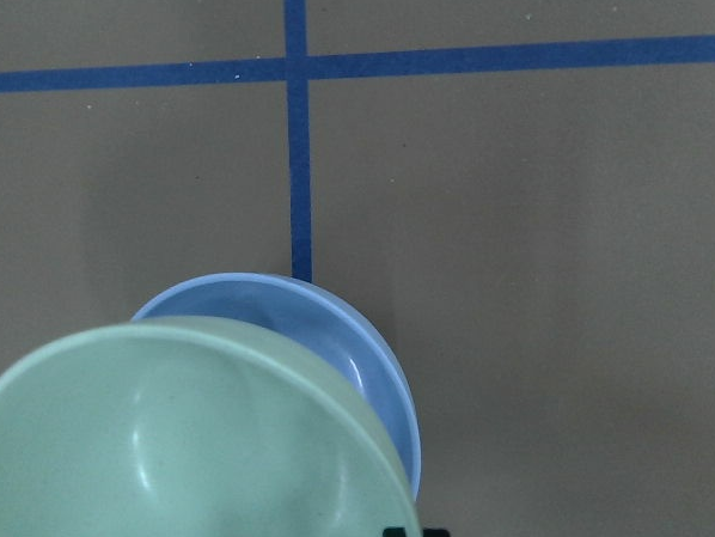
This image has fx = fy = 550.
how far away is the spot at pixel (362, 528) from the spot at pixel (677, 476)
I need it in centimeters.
about 14.4 cm

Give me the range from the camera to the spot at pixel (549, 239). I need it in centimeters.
about 23.0 cm

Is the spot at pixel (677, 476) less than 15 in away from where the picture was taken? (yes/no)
yes

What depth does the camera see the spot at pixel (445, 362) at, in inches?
about 9.9 in

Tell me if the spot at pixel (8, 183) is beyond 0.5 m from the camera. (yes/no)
no

